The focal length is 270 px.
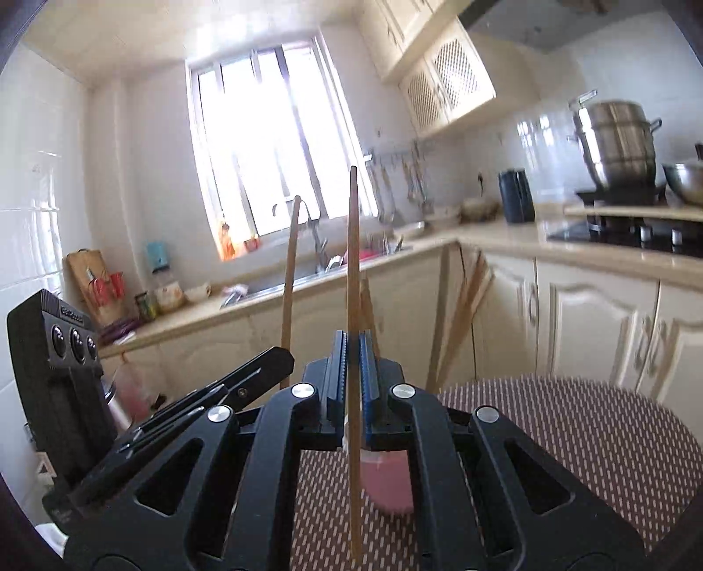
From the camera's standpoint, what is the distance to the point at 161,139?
1.18 metres

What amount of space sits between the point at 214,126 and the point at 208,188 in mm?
428

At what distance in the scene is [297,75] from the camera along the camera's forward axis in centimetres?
142.7

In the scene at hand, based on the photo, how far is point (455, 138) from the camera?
1507mm

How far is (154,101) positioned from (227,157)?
2.305ft

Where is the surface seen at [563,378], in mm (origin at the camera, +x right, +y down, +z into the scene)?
(303, 155, 281)

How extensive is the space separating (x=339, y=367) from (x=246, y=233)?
1548 mm

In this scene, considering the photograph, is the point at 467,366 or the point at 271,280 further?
the point at 271,280

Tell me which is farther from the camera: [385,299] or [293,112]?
[293,112]

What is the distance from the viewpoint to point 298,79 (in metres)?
1.43

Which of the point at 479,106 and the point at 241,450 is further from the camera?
the point at 479,106

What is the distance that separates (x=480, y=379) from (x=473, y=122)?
4.337 feet

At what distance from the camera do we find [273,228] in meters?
1.53

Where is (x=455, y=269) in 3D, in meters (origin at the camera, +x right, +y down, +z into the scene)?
(0.413, -0.009, 1.049)

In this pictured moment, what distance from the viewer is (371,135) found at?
1470 millimetres

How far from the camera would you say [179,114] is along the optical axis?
118.5 centimetres

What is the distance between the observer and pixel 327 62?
1.38 meters

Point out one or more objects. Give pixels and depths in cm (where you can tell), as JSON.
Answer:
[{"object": "round table", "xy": [571, 431]}, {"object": "pink holder", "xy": [389, 483], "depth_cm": 17.8}]
